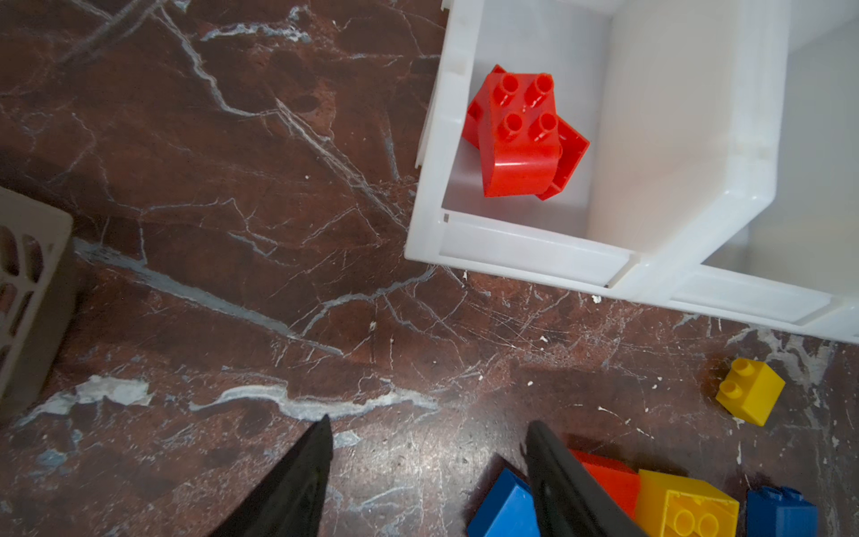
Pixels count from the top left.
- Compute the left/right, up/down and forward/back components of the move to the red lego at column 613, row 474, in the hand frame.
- 10.6 centimeters right, 8.7 centimeters down, 4.0 centimeters forward
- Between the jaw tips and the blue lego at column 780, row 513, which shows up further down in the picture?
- the blue lego at column 780, row 513
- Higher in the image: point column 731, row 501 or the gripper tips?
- the gripper tips
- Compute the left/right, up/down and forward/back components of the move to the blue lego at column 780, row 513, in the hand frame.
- 21.9 centimeters right, 12.3 centimeters down, 3.9 centimeters forward
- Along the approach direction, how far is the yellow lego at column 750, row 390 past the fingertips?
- 7.0 centimeters
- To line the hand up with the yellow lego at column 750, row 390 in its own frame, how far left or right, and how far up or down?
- 20.0 centimeters right, 5.9 centimeters down
